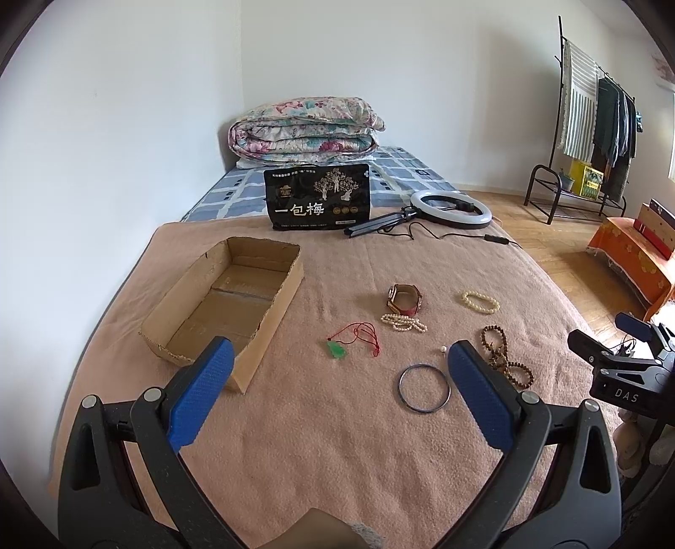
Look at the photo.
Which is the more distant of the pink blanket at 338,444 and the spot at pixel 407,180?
spot at pixel 407,180
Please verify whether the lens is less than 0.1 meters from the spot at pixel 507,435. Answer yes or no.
yes
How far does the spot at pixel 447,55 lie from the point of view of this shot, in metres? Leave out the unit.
1.208
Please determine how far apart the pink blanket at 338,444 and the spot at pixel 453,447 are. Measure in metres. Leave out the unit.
0.131
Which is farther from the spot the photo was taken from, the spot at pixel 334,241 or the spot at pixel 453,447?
spot at pixel 334,241
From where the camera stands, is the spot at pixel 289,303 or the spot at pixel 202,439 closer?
spot at pixel 202,439
